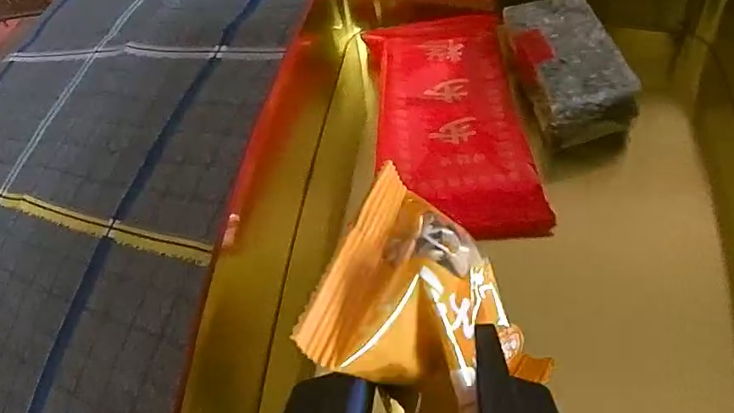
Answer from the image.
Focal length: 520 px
Prompt: Two claims: the dark speckled block at pixel (572, 70) is to the left of the orange-wrapped snack, or the dark speckled block at pixel (572, 70) is to the right of the orange-wrapped snack, from the camera's view. Which direction appears in the false claim: left or right?
Response: Left.

Prompt: Answer false or true: the orange-wrapped snack is to the right of the dark speckled block at pixel (572, 70).
Response: False.

Prompt: Consider two claims. First: the orange-wrapped snack is farther from the lens than the red packet at pixel (462, 130). Second: the red packet at pixel (462, 130) is farther from the lens than the orange-wrapped snack. Which one is wrong, the second claim or the first claim?
Response: The first claim.

Prompt: Assuming identical actual sizes, which would cover more pixels: the red packet at pixel (462, 130) or the orange-wrapped snack?
Response: The orange-wrapped snack.

Prompt: Reading the image from its top edge downward, does the orange-wrapped snack come after the dark speckled block at pixel (572, 70)?
Response: Yes.

